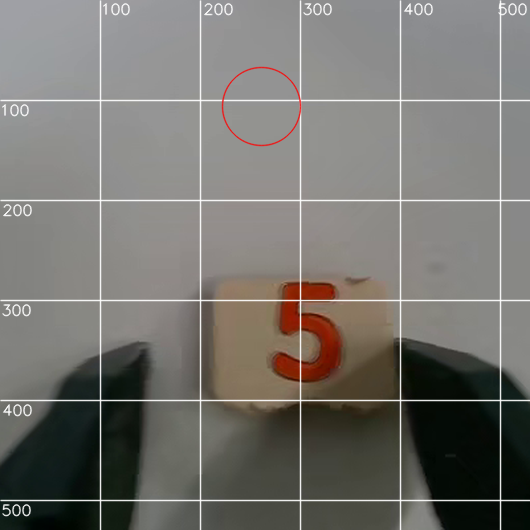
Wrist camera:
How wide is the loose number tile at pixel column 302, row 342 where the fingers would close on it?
2.5 centimetres

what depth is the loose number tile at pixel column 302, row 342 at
10.3 centimetres

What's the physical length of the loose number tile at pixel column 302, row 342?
3.6 centimetres

